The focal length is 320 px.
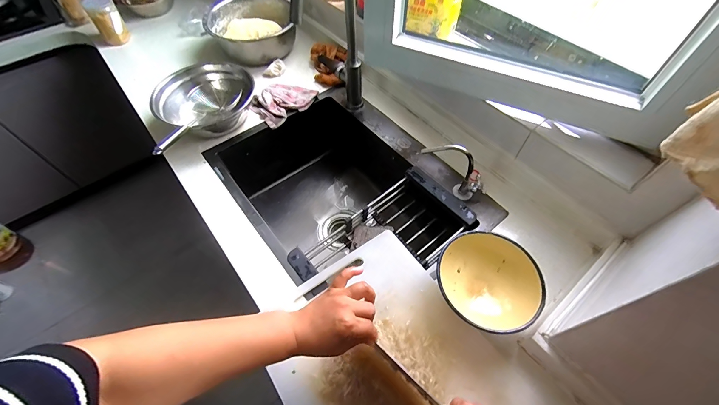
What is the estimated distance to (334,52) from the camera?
889 mm

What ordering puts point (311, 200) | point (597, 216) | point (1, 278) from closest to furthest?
point (597, 216) < point (311, 200) < point (1, 278)

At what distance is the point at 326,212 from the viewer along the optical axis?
88.6 cm

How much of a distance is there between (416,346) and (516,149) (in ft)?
1.45

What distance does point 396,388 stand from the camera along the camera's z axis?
1.516 ft

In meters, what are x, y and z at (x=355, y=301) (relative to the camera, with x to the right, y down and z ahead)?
(-0.006, 0.123, 0.398)

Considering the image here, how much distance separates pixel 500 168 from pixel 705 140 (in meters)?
0.51

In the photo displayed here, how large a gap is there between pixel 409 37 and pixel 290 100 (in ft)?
1.07

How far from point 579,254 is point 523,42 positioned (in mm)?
462

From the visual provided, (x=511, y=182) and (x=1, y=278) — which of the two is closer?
(x=511, y=182)

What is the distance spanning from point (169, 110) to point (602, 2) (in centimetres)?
102.1

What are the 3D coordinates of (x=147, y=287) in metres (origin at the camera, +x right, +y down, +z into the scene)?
(-0.975, 0.390, 1.471)

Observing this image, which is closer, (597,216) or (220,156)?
(597,216)

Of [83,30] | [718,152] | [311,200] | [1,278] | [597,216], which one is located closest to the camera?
[718,152]

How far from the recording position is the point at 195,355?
311 millimetres

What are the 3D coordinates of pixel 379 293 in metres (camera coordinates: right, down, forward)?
(0.035, 0.158, 0.554)

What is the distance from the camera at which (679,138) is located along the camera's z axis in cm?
21.4

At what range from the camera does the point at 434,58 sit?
0.66 metres

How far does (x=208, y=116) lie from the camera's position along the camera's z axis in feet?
2.45

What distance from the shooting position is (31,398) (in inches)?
8.63

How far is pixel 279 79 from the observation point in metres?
0.89

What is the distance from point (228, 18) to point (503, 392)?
110.3 centimetres

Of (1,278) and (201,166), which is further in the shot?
(1,278)
